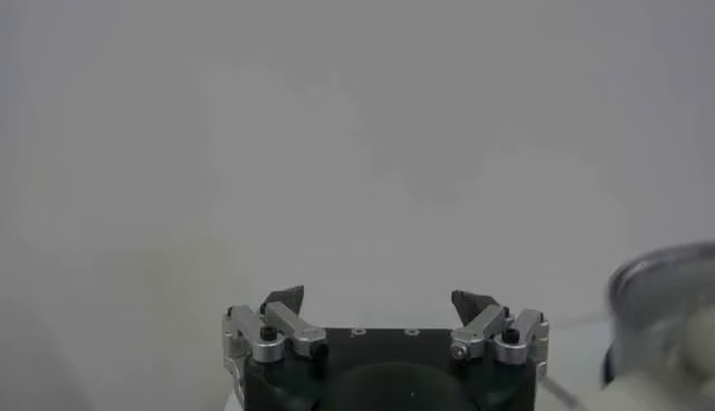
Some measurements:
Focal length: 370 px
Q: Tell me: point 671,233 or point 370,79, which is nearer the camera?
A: Of point 671,233 and point 370,79, the lower depth value goes to point 370,79.
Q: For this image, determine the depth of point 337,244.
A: The z-distance from the camera to point 337,244 is 530 millimeters.
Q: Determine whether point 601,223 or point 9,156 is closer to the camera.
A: Comparing point 601,223 and point 9,156, the smaller distance from the camera belongs to point 9,156.
